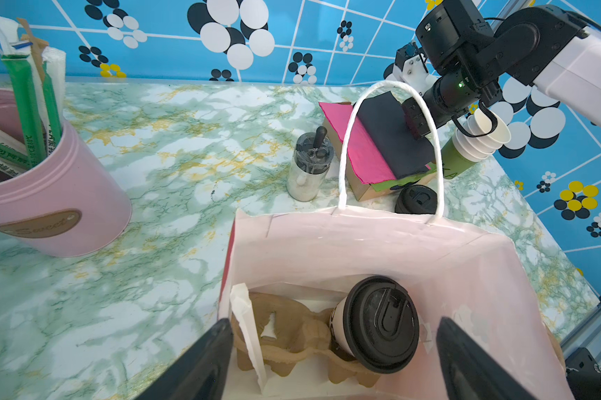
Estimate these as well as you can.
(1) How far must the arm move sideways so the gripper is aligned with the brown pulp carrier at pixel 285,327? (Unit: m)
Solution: Left: 0.063 m
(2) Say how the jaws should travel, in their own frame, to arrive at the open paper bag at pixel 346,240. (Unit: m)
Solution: Right: 0.012 m, down: 0.025 m, forward: 0.089 m
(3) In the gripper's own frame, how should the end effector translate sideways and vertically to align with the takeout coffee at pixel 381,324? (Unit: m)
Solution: Right: 0.052 m, down: 0.134 m
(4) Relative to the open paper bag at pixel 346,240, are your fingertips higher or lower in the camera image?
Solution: Lower
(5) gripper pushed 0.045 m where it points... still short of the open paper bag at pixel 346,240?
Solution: Yes
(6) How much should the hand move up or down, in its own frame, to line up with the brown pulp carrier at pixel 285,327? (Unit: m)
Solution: Down: 0.209 m
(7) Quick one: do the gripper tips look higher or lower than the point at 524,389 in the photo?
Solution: Higher
